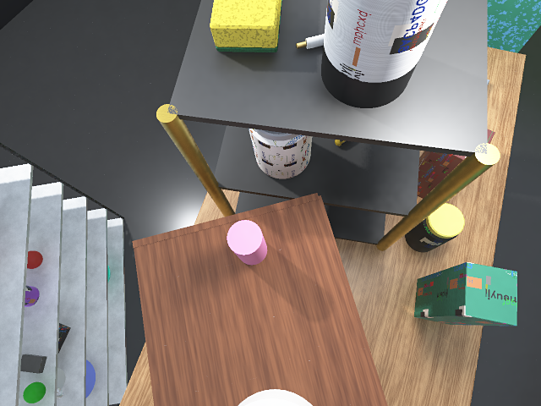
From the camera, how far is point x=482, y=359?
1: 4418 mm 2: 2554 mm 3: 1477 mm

3

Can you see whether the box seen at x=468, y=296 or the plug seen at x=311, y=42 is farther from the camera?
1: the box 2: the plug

1

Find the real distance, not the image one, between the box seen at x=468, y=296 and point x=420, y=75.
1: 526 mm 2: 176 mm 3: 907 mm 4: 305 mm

4

